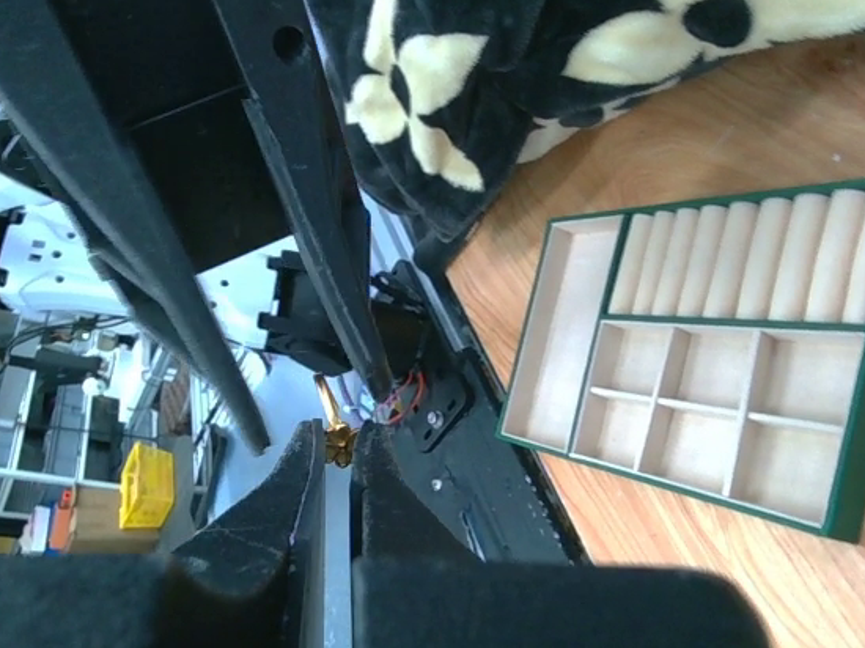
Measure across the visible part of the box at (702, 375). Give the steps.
Real size ≈ 15.5 cm
Endpoints: (677, 489), (743, 195)
Size in the image = √((743 − 677)² + (489 − 195)²) = 301 px
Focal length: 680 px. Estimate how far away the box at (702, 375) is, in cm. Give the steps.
Distance = focal length × real size ÷ size in the image = 680 × 15.5 ÷ 301 = 35.0 cm
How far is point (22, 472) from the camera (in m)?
4.19
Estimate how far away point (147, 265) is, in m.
0.15
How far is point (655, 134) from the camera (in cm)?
43.1
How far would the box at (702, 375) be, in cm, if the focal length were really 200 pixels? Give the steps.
Distance = focal length × real size ÷ size in the image = 200 × 15.5 ÷ 301 = 10.3 cm
